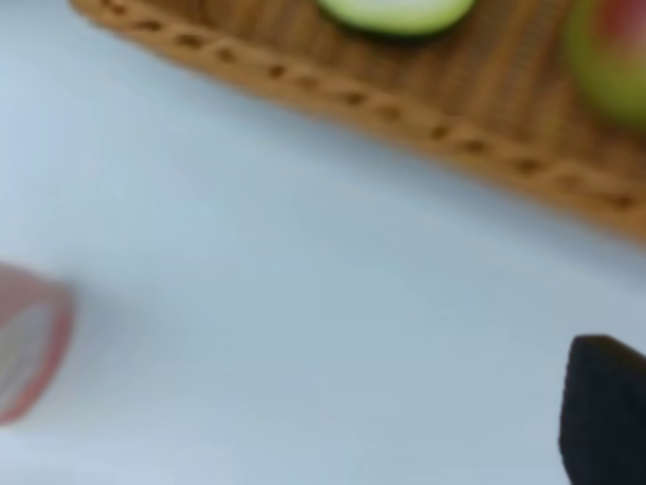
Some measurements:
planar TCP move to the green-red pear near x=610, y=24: right by 0.11 m; up by 0.03 m
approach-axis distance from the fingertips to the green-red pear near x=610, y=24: 0.14 m
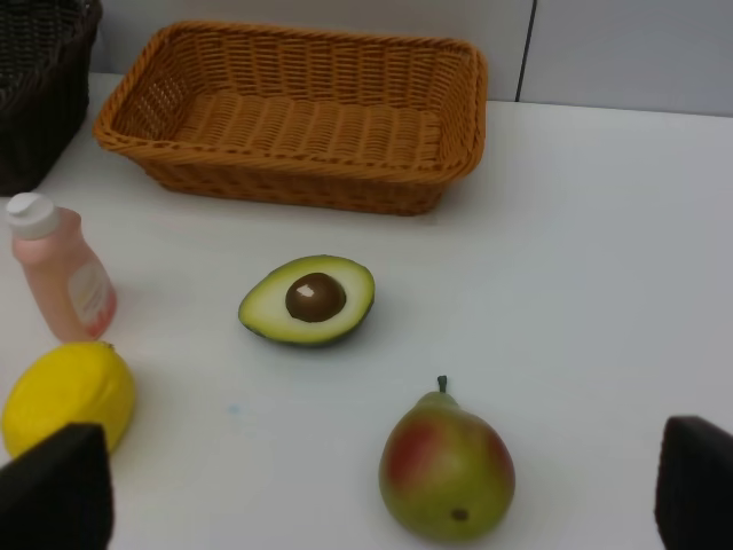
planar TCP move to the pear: right by 0.04 m; down by 0.15 m
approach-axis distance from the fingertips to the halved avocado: 0.31 m
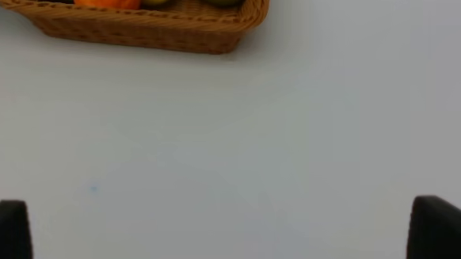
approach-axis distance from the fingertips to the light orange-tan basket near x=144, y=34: 0.40 m
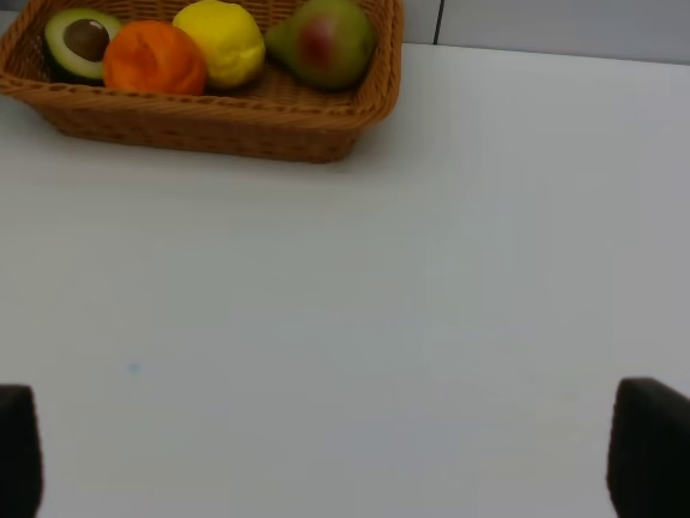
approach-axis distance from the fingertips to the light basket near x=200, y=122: 0.39 m
